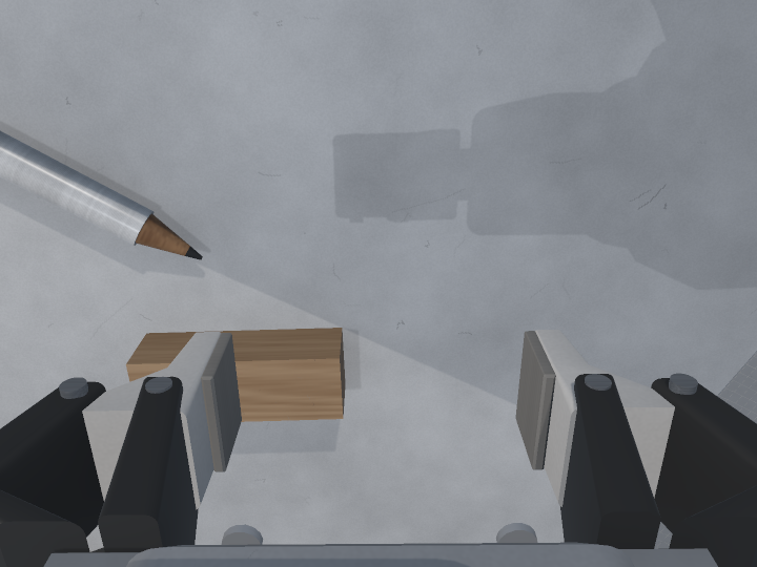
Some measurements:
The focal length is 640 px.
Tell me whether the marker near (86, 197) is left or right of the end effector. I'd say left.
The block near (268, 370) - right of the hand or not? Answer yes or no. no
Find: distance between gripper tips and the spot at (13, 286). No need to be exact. About 219mm straight-line.
